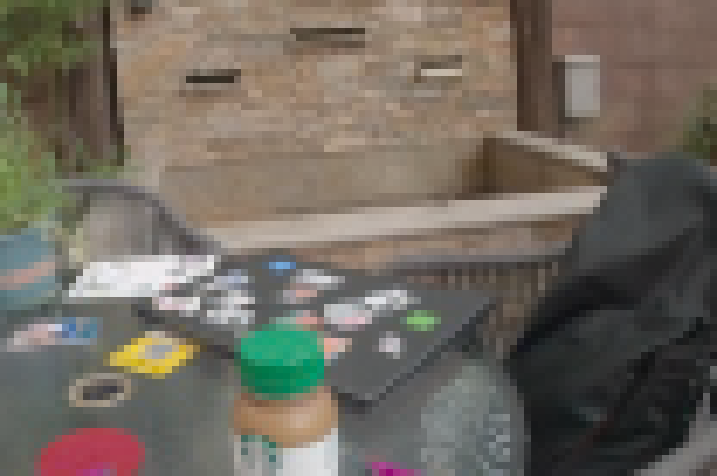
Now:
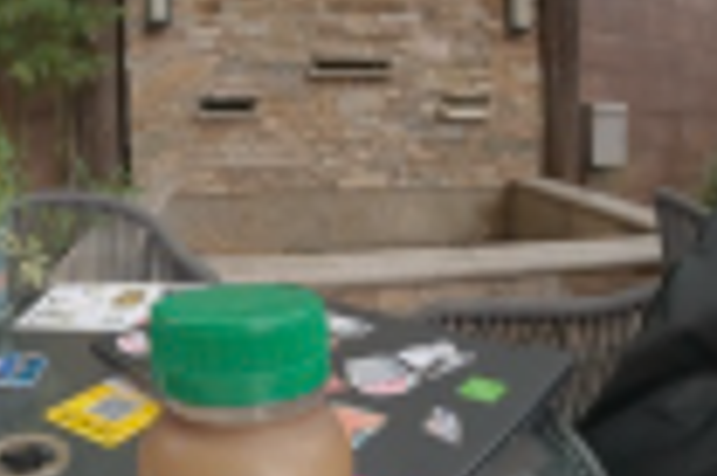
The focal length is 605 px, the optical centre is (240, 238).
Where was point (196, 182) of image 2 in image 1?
[187, 154]
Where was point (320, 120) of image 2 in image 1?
[301, 87]
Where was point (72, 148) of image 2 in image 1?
[67, 129]
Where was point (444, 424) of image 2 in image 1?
[391, 344]
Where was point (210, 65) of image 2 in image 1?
[193, 42]
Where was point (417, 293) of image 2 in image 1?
[397, 247]
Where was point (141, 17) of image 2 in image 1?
[124, 0]
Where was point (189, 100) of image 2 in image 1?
[175, 75]
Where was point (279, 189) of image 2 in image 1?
[266, 155]
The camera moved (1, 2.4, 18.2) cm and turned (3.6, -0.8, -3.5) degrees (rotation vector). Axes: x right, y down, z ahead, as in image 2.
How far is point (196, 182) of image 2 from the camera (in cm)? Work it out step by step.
Match in image 1: (187, 154)
Lens distortion: small
With the camera's turn undone = (187, 154) rotated by (-3.6, 0.8, 3.5) degrees = (200, 190)
Disparity in y = 190 - 182 = 8 px, too small to triangulate
Estimated depth ≈ 348.5 cm
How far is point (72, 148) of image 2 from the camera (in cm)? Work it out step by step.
Match in image 1: (67, 129)
Lens distortion: too large to triangulate
Estimated depth ≈ 324.6 cm
